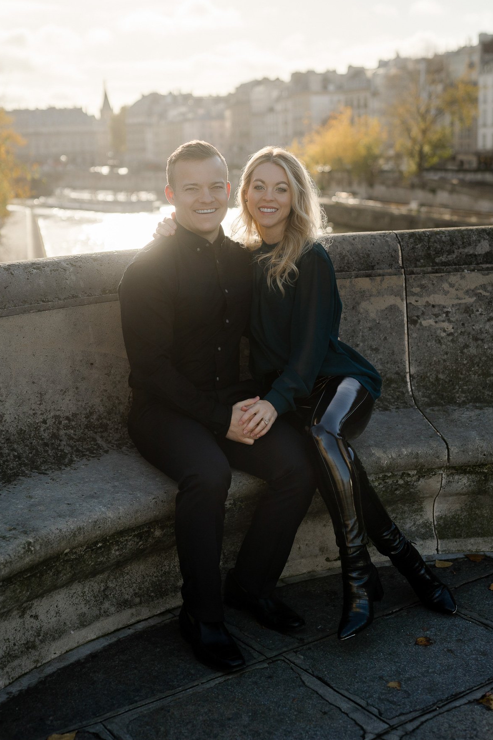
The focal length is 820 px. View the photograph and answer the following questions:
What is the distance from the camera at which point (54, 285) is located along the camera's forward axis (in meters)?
3.08

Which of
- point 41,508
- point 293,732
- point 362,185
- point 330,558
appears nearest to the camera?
point 293,732

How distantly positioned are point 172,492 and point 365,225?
40018 mm

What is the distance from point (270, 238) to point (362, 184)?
5575 cm

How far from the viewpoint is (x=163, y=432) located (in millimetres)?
2857

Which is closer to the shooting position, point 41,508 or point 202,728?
point 202,728

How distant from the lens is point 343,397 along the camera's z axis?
9.60 feet

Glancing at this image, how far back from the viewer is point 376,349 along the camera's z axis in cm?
375

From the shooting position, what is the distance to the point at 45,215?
134 feet

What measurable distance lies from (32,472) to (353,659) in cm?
131

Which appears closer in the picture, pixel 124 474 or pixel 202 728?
pixel 202 728

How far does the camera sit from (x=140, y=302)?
285 cm

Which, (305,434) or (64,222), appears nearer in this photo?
(305,434)

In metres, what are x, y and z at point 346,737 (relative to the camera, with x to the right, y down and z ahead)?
(0.27, 0.98, 2.17)

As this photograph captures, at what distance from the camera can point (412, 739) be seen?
2144mm

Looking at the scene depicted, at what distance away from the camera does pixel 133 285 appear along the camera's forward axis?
286cm

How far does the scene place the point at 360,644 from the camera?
2.63 meters

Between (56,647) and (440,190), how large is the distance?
45.5 metres

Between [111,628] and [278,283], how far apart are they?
1.36 meters

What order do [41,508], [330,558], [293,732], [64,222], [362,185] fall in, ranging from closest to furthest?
[293,732]
[41,508]
[330,558]
[64,222]
[362,185]

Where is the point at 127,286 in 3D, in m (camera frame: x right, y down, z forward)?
(-0.42, -0.29, 2.87)

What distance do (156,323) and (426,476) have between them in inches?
50.1

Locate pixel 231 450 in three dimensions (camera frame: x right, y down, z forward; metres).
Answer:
(-0.05, 0.29, 2.95)
